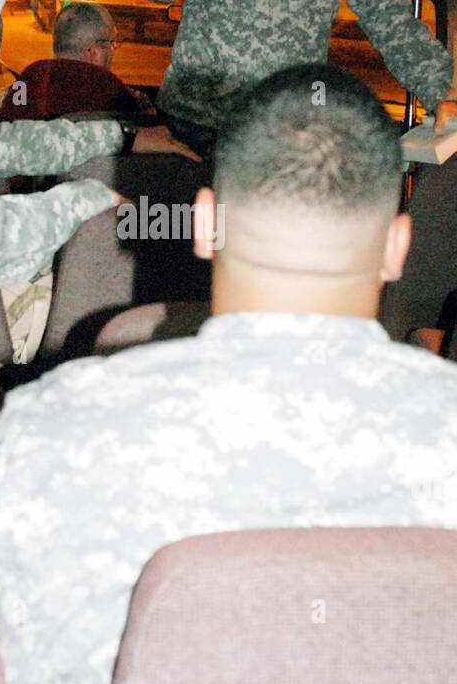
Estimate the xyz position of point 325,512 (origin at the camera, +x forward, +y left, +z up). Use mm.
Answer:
(1266, -92, -162)

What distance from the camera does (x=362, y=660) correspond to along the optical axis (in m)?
1.17

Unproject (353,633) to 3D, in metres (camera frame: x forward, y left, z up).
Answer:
(1.15, -0.11, -0.25)

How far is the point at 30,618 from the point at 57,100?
3697 mm

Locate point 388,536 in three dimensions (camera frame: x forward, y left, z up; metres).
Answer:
(1.14, -0.14, -0.17)

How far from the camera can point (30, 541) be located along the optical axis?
1259mm

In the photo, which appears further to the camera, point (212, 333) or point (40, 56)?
point (40, 56)

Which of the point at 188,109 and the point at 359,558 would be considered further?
the point at 188,109

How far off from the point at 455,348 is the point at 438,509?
192 centimetres

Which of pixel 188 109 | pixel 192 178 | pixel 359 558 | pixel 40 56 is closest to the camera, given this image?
pixel 359 558

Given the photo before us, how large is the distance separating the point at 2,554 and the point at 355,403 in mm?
371

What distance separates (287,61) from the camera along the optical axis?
385 centimetres

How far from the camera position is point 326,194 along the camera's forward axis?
1.36 m

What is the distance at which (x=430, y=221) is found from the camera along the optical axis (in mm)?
3780

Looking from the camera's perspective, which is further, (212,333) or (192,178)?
(192,178)

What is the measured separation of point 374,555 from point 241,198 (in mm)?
433

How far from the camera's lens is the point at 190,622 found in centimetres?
113

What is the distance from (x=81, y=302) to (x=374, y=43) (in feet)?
5.36

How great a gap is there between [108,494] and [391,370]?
0.30m

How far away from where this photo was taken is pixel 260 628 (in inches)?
44.8

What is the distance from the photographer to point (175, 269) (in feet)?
9.49

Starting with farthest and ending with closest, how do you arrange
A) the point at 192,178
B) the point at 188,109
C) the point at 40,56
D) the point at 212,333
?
1. the point at 40,56
2. the point at 188,109
3. the point at 192,178
4. the point at 212,333

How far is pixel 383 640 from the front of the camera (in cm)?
116
